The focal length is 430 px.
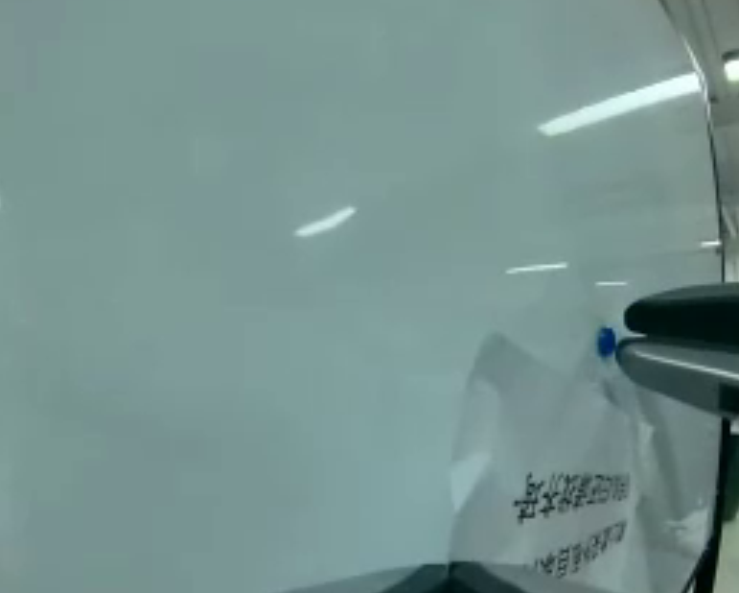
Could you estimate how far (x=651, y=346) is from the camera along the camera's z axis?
0.217 metres

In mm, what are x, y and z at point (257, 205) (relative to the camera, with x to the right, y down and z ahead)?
(-28, -23, 110)

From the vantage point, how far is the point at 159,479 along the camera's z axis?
0.287 feet

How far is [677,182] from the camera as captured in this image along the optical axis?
396 mm

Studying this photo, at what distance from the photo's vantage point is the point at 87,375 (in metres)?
0.082

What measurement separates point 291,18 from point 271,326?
8.8 centimetres

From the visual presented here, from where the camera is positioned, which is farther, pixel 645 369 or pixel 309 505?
pixel 645 369

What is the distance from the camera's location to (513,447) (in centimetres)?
16.6

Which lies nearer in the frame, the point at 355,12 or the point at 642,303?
the point at 355,12

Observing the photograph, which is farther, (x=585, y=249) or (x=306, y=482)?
(x=585, y=249)

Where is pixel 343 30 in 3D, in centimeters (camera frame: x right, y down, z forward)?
(-1.0, -8.4, 13.1)

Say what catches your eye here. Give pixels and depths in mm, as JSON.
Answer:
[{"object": "board", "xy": [194, 323], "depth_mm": 97}]

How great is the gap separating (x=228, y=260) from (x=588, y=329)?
200 millimetres

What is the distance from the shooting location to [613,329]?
25.4 cm

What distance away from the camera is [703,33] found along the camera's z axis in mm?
1666

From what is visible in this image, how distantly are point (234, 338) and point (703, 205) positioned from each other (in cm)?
62.9

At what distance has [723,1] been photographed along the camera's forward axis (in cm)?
142.6

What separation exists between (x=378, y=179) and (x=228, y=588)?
0.121 metres
